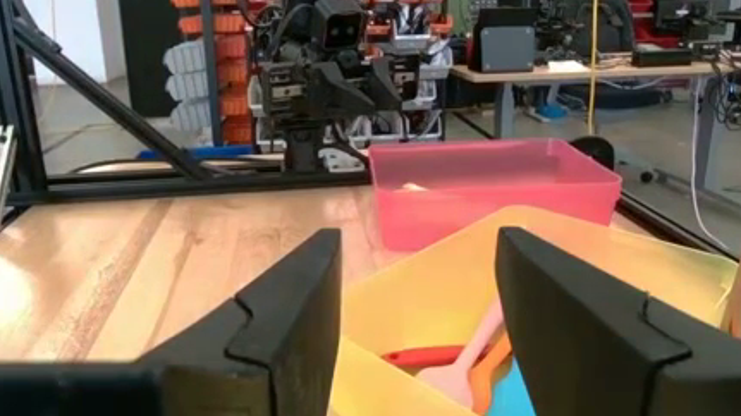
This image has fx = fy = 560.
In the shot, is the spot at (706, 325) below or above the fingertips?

below

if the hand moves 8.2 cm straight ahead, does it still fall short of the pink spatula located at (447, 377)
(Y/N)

Y

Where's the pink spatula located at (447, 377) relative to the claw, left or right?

right

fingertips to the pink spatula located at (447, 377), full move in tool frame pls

right 4.4 cm, down 20.6 cm, forward 19.1 cm

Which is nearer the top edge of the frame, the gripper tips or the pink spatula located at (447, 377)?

the gripper tips

